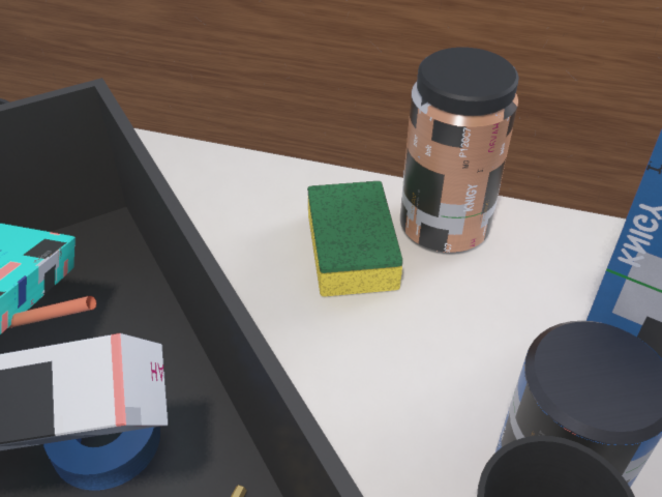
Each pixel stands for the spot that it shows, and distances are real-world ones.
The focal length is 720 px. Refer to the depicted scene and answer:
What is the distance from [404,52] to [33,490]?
665 mm

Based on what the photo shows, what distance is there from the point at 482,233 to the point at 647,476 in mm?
210

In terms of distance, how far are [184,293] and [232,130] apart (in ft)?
2.010

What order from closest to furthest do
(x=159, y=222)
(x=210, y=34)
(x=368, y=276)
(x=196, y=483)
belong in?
(x=196, y=483), (x=159, y=222), (x=368, y=276), (x=210, y=34)

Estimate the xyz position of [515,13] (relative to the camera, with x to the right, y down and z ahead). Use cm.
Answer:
(21.1, -26.8, 82.1)

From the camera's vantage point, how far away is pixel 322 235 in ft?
1.765

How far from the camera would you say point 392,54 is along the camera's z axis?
2.956 ft

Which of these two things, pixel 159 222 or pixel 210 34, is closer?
pixel 159 222

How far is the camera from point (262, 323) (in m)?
0.519

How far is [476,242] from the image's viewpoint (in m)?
0.565

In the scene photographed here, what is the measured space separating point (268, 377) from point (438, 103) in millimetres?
233

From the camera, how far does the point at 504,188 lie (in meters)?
0.993

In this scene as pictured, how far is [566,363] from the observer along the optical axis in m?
0.360

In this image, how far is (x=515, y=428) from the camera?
380 mm

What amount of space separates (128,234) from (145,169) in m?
0.141

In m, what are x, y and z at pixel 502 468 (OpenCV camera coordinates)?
(0.081, 0.103, 0.337)

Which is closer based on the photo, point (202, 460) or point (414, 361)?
point (202, 460)

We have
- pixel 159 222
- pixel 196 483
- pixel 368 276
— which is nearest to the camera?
pixel 196 483

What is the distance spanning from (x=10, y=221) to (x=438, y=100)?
33.9cm

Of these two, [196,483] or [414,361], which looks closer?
[196,483]

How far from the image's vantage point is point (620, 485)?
32.0 centimetres

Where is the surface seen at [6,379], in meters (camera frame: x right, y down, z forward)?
(-0.139, 0.056, 0.308)

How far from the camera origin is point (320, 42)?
0.919m
